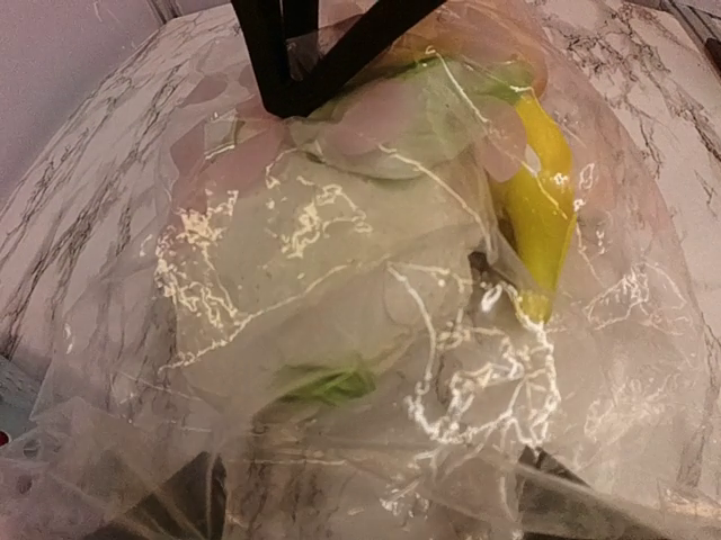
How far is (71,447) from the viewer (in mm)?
138

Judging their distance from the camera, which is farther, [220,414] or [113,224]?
[113,224]

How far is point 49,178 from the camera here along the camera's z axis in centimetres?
29.2

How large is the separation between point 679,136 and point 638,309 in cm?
13.8

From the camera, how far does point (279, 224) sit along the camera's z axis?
0.446 ft

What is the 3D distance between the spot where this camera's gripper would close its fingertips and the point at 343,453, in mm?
46

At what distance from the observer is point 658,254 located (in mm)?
143

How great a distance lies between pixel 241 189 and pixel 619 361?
0.161 m

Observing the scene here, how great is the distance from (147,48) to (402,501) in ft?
1.932

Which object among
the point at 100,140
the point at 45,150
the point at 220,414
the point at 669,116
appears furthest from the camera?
the point at 45,150

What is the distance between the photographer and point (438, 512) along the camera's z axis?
0.116 meters

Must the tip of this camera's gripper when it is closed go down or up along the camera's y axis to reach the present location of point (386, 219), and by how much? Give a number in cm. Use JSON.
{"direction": "up", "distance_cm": 7.4}

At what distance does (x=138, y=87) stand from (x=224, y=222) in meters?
0.343

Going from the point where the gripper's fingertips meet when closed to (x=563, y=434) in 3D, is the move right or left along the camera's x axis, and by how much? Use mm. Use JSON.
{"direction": "right", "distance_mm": 75}

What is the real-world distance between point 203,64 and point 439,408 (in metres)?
0.372

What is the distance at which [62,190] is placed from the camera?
26.9cm

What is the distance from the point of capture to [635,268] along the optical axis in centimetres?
14.2

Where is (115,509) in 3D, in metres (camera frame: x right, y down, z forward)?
(-0.114, 0.105, 0.124)

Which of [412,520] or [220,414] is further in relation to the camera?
[220,414]

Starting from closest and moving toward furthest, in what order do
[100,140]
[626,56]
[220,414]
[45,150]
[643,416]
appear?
1. [643,416]
2. [220,414]
3. [626,56]
4. [100,140]
5. [45,150]

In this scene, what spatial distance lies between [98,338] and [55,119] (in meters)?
0.413

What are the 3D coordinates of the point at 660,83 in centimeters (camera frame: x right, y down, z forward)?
(21.9, -14.5, 20.0)

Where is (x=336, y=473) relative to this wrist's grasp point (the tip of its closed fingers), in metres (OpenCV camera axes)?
(-0.013, 0.019, 0.035)

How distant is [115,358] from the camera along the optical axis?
170mm

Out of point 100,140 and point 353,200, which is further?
point 100,140

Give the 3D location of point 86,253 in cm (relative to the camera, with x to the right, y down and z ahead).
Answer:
(-19.6, -1.7, 21.6)

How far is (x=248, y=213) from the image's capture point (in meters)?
0.136
